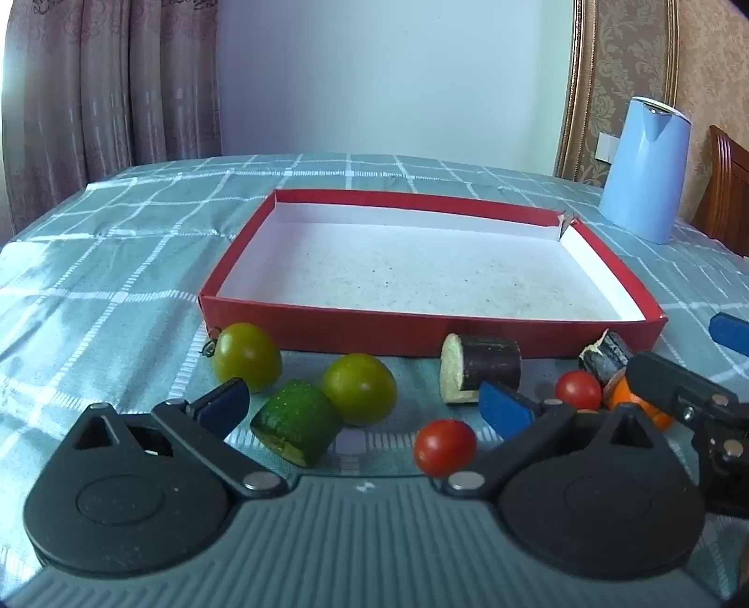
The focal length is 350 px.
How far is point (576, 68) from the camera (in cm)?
71.8
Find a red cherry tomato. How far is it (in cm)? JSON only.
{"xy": [445, 444], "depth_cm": 12.6}
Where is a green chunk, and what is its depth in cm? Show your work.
Pixel: (297, 423)
Edges: (269, 398), (328, 447)
Size in the image = √((328 − 269)² + (447 − 398)²) = 77 px
True size ≈ 3.0 cm
Depth = focal length × true size / size in the image = 350 × 3.0 / 77 = 13.6 cm
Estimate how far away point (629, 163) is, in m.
0.416
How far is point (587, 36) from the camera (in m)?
0.646
